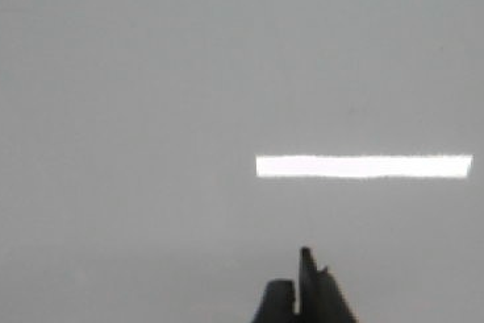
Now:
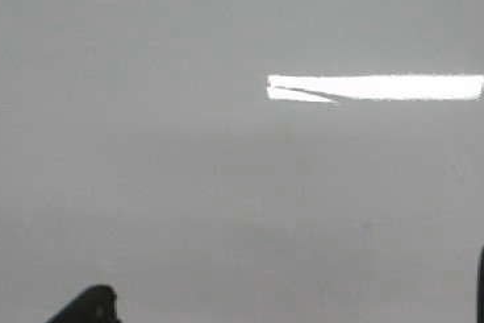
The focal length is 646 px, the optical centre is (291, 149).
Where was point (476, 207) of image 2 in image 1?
[463, 87]
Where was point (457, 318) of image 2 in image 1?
[446, 207]
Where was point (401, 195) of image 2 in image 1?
[384, 76]
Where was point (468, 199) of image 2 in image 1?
[455, 79]
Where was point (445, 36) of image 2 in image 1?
out of view
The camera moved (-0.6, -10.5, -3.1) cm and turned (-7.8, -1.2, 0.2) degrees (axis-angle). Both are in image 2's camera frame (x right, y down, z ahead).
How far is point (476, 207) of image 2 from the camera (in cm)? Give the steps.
Match in image 1: (463, 87)
Lens distortion: small
With the camera's turn undone = (463, 87) rotated by (7.8, 1.2, -0.2) degrees = (481, -5)
Shift in y = -5 - 207 = -212 px
Pixels from centre = -5 - 149 = -154 px
Depth = (focal length × move down - pixels from centre × move ahead) / shift = (646 × (-10.5) - (-154) × (-3.1)) / (-212) = (-6783 - 477.4) / (-212) = -7260.4 / (-212) = 34.2 cm
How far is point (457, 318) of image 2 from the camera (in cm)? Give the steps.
Match in image 1: (446, 207)
Lens distortion: small
With the camera's turn undone = (446, 207) rotated by (7.8, 1.2, -0.2) degrees = (460, 118)
Shift in y = 118 - 318 = -200 px
Pixels from centre = 118 - 149 = -31 px
Depth = (focal length × move down - pixels from centre × move ahead) / shift = (646 × (-10.5) - (-31) × (-3.1)) / (-200) = (-6783 - 96.1) / (-200) = -6879.1 / (-200) = 34.4 cm
